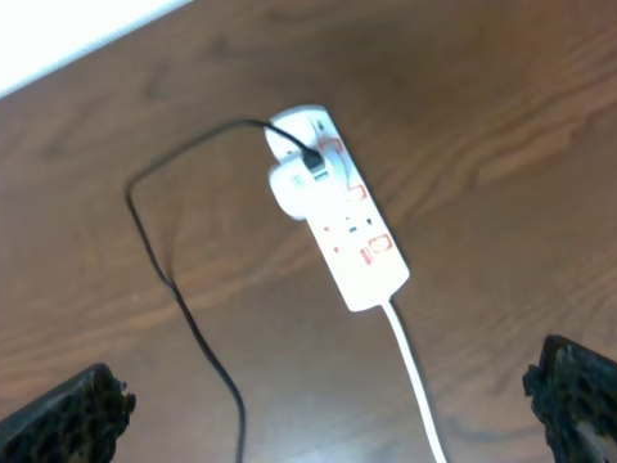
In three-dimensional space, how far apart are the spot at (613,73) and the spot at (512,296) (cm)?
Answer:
24.9 cm
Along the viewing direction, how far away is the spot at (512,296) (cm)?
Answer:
38.9 cm
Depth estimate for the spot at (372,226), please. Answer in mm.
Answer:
396 mm
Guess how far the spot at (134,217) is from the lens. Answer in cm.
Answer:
46.0 cm
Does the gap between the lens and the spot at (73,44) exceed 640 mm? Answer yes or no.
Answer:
No
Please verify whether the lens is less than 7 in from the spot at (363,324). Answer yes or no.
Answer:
No
